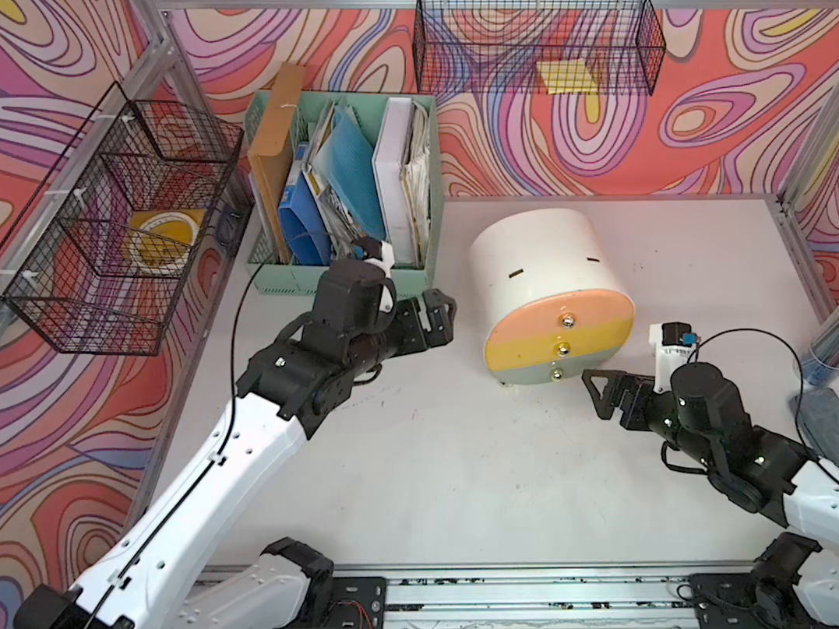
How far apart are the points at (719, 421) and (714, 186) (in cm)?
76.5
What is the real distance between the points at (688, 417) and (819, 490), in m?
0.137
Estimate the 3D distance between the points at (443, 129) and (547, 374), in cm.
52.2
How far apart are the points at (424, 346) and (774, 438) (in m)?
0.399
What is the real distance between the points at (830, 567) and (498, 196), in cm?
86.5
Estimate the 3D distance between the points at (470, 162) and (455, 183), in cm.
6.9
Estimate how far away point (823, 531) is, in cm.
54.6
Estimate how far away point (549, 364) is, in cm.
91.1
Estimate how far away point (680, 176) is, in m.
1.234
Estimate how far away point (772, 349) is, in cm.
72.3
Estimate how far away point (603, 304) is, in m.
0.770
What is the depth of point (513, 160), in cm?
119.5
